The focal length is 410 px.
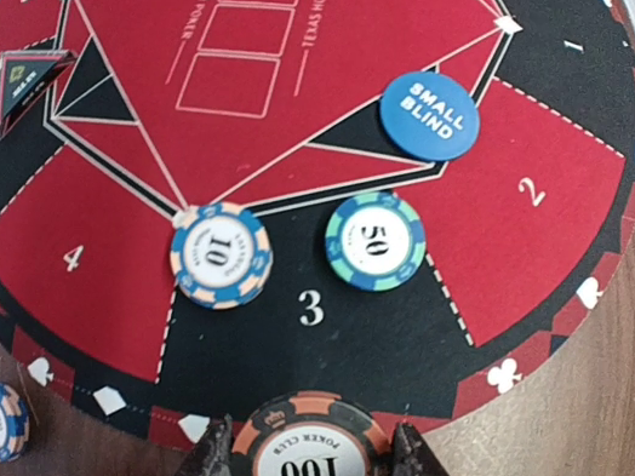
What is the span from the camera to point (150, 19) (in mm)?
201

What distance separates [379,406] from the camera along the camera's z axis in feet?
0.511

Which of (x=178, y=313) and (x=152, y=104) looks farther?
(x=152, y=104)

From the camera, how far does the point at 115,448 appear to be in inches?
6.03

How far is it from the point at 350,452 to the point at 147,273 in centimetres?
12.2

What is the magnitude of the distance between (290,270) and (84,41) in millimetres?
188

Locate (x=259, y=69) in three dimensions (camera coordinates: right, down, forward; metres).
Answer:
(-0.029, -0.084, 0.191)

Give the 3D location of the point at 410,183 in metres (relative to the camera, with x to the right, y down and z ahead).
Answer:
(0.041, -0.024, 0.176)

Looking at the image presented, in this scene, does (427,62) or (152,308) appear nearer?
(152,308)

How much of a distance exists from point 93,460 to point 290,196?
0.507ft

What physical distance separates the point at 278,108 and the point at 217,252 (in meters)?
0.076

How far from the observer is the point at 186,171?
7.05 inches

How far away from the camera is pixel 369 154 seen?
7.07 inches

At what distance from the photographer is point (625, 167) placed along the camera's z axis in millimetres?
178

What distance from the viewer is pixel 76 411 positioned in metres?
0.157

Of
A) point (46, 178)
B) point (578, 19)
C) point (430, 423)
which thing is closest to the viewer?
point (430, 423)

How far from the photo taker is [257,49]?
19.4 cm

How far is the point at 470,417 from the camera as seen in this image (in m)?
0.155

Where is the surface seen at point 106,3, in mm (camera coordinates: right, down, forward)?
(-135, -150, 207)

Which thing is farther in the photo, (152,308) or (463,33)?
(463,33)

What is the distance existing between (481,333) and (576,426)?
72 mm

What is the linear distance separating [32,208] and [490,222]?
0.226 metres

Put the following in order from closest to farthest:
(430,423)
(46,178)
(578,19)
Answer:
(430,423) → (46,178) → (578,19)
